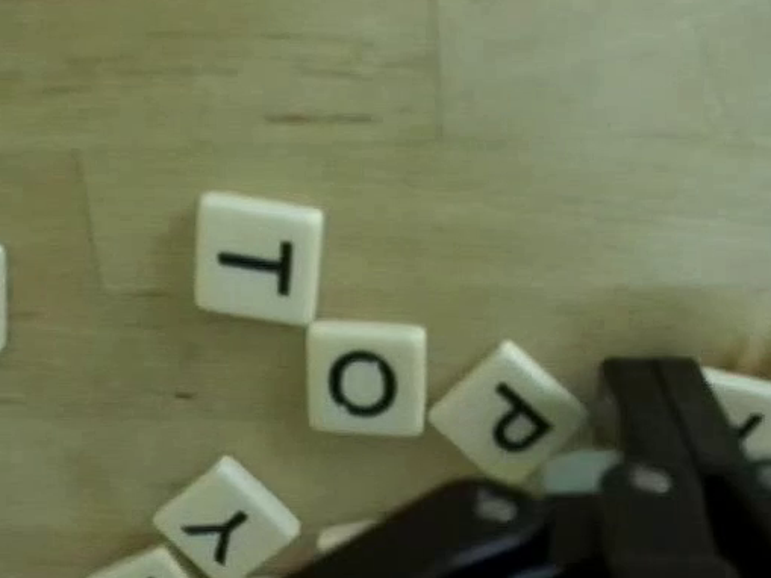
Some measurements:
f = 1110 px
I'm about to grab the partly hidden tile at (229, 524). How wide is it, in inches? 0.7
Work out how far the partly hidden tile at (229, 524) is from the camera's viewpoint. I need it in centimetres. 18.9
